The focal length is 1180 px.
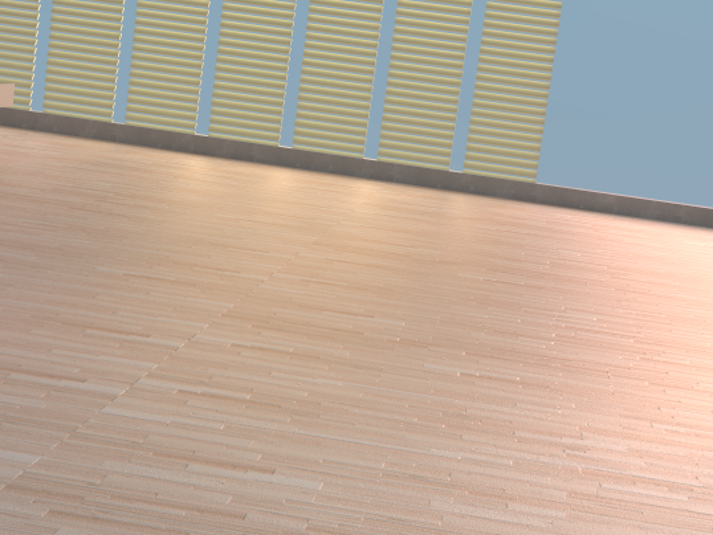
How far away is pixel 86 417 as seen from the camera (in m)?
2.88

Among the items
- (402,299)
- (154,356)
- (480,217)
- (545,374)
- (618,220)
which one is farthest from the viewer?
(618,220)

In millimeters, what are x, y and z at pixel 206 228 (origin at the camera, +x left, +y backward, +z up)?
(717, -5671, 189)

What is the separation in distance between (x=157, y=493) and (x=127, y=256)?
243 cm

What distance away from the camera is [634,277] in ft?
19.1

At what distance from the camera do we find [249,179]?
770 centimetres

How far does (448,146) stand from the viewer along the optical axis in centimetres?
853

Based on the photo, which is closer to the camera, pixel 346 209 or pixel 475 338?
pixel 475 338

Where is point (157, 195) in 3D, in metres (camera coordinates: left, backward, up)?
(1.09, -6.51, 0.40)

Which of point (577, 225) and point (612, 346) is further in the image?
point (577, 225)

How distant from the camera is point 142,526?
2.31m

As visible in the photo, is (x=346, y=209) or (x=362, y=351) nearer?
(x=362, y=351)

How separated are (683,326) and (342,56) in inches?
174

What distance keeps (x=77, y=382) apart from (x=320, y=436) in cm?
68

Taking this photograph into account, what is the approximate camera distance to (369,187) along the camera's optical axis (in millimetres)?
8106

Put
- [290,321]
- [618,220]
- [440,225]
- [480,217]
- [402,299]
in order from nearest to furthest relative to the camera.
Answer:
[290,321] < [402,299] < [440,225] < [480,217] < [618,220]

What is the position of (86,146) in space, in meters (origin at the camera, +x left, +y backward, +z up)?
(1.89, -8.36, 0.86)

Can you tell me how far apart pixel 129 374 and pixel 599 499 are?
1.32 m

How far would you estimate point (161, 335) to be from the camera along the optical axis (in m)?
3.68

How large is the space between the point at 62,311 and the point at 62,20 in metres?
5.51

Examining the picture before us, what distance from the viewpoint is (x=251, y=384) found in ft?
10.8

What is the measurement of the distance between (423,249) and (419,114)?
9.41 feet

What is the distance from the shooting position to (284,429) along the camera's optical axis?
2.96 metres
